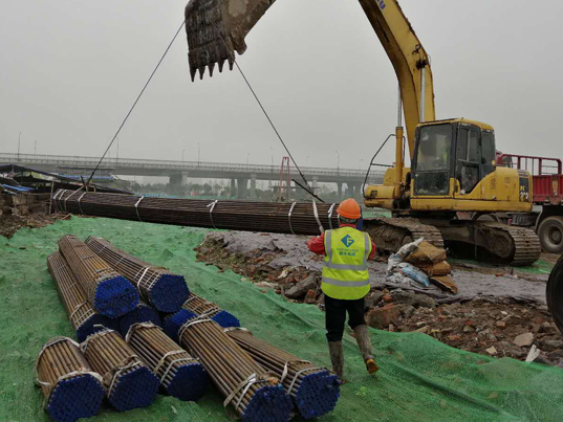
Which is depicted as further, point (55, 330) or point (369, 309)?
point (369, 309)

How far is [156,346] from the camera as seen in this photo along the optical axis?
3.94m

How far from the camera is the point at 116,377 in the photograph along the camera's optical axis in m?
3.32

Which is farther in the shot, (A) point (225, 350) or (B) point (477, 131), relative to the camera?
(B) point (477, 131)

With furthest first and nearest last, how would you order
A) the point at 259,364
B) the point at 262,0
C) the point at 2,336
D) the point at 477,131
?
1. the point at 477,131
2. the point at 262,0
3. the point at 2,336
4. the point at 259,364

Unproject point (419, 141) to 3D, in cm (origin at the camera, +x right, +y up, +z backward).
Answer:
(314, 157, -1026)

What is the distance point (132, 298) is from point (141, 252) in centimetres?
745

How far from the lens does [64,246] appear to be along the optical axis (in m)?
7.88

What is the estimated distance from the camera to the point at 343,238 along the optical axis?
166 inches

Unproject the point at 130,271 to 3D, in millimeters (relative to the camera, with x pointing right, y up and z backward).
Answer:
(-1828, -737, -5422)

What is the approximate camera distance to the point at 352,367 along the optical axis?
15.0 ft

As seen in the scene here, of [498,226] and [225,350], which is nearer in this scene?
[225,350]

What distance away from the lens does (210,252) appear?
12397 mm

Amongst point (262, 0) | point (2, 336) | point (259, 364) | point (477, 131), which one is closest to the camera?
point (259, 364)

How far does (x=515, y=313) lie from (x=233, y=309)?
3.90 metres

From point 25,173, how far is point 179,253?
14646mm

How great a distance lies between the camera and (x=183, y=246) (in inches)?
527

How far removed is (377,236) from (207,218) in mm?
5152

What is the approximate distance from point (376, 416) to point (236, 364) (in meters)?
1.20

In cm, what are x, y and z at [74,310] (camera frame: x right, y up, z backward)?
(-227, -110, -492)

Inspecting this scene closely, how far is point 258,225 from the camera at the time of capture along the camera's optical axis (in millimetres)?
6734

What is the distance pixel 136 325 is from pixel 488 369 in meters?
3.37

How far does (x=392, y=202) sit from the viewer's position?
11428mm
